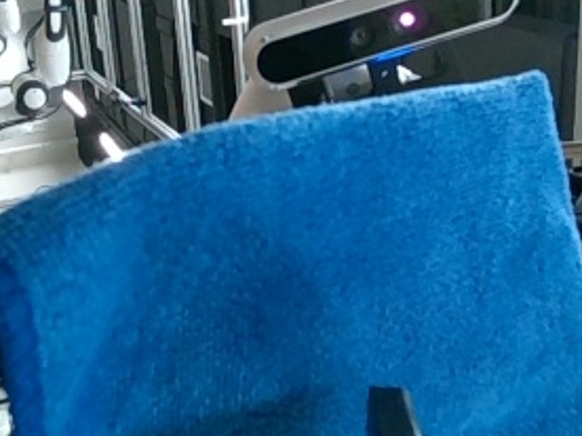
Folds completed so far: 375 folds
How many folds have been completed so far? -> 375 folds
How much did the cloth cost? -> Can't tell from the photo.
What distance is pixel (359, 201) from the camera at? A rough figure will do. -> 16 centimeters
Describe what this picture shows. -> A fuzzy blue cloth fills most of the view, with a camera-like device, metal bars and part of a white robot arm behind it.
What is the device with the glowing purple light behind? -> It is behind the top edge of the blue cloth.
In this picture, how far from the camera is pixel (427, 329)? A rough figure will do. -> 17 centimeters
